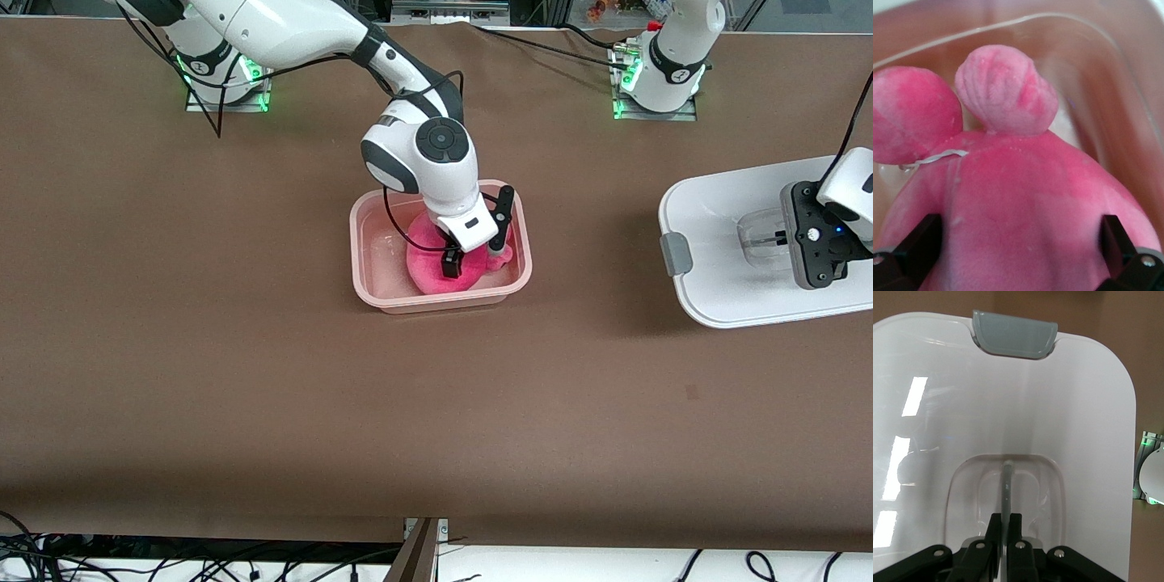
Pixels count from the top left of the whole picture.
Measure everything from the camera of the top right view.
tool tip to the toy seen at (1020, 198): 2.5 cm
